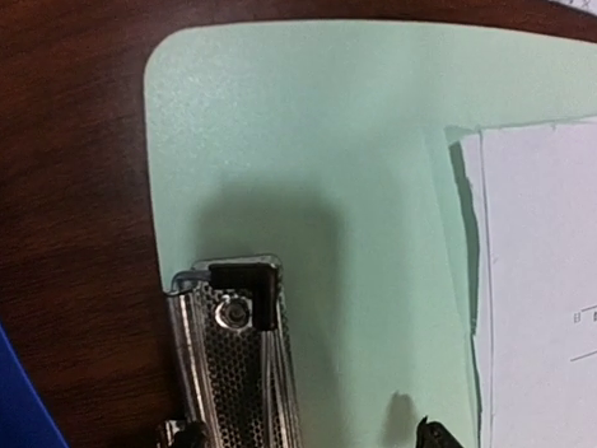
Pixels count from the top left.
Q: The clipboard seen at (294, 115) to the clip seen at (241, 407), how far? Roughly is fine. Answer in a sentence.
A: It's about 8 cm.
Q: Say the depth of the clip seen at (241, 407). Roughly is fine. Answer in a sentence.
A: It's about 11 cm away.
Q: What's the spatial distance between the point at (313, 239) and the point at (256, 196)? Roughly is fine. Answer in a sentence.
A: They're about 2 cm apart.
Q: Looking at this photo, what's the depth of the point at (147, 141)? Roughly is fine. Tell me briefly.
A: 10 cm, roughly.
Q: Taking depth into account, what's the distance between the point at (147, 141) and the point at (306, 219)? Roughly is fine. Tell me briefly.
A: Roughly 5 cm.
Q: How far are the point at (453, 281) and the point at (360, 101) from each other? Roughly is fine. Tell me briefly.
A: roughly 6 cm
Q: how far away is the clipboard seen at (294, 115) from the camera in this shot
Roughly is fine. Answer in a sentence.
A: I'd estimate 11 cm.
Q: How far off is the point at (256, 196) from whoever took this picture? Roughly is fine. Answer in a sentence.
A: It's 11 cm away.
